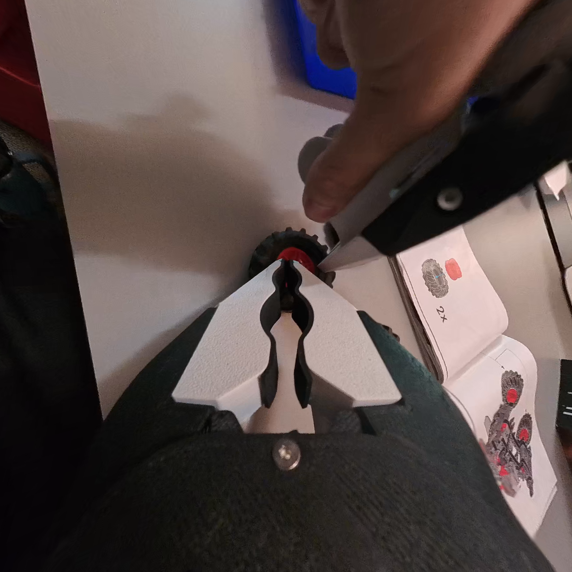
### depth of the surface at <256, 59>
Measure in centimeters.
19.6 cm

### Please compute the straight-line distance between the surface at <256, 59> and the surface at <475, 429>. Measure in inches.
14.4 in

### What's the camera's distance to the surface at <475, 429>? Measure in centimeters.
21.2 cm

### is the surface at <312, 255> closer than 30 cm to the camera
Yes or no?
yes

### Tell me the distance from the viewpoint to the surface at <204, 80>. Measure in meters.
0.174 m

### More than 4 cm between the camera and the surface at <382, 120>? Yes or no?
yes

